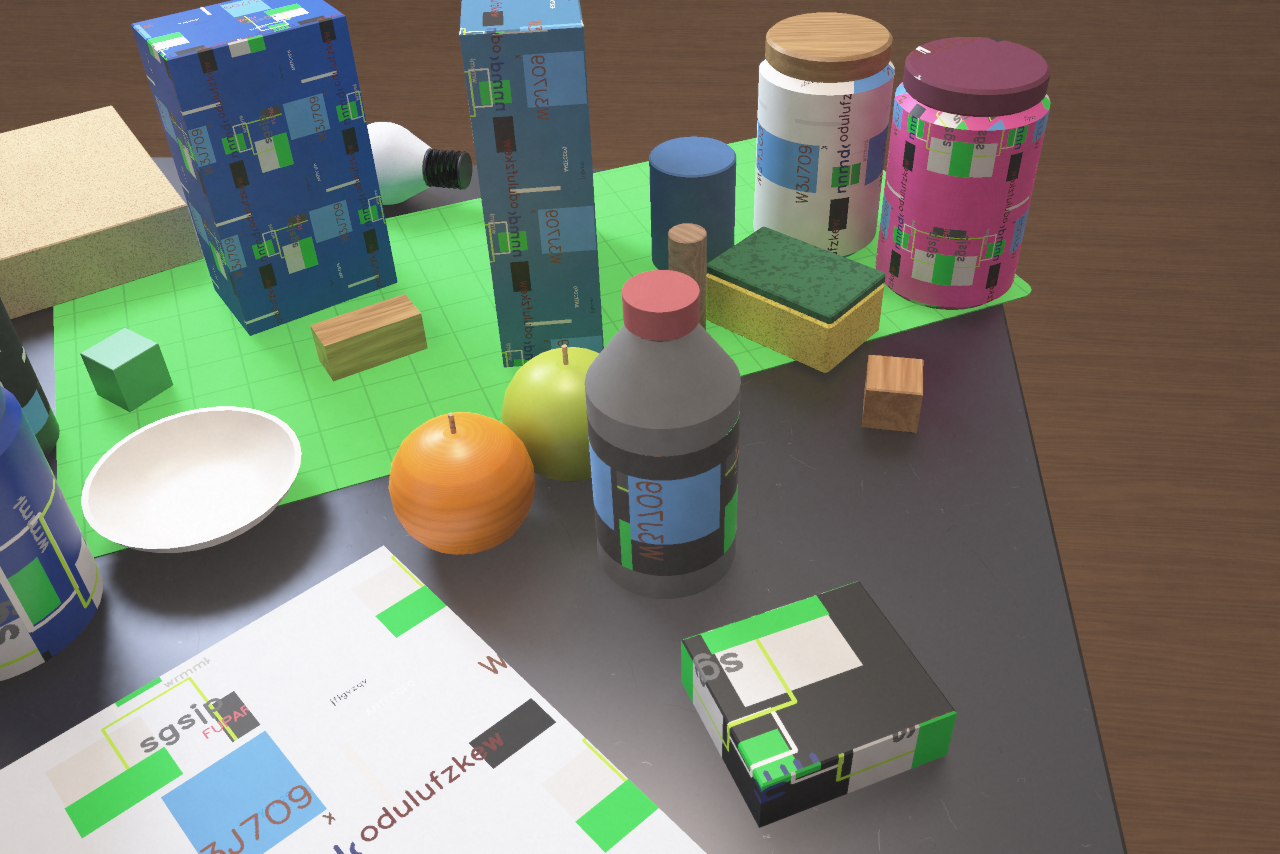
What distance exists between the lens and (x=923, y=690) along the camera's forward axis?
1.415 ft

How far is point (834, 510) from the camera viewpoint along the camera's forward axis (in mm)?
547

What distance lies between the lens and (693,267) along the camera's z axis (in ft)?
2.01

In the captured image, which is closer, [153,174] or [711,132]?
[153,174]

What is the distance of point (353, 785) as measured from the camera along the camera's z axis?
0.44 m

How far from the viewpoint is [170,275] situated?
73.0cm

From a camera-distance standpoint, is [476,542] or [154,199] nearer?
[476,542]

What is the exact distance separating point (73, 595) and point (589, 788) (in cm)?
23.6

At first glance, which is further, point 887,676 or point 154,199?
point 154,199

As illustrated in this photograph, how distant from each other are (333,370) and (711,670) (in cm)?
30.2

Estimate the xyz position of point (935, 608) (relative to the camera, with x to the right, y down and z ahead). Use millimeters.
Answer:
(129, 79, 499)

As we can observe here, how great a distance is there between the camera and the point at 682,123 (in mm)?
2498

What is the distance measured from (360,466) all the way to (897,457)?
0.891 ft

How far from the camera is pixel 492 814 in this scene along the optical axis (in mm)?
428

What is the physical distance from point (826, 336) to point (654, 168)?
5.94 inches

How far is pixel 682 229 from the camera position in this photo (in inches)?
24.09

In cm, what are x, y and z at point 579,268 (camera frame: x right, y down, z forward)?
(-3.2, -8.4, 60.6)

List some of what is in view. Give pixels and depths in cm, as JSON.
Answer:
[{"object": "box", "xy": [814, 701], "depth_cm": 42.9}, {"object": "jar", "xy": [823, 129], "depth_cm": 65.5}]
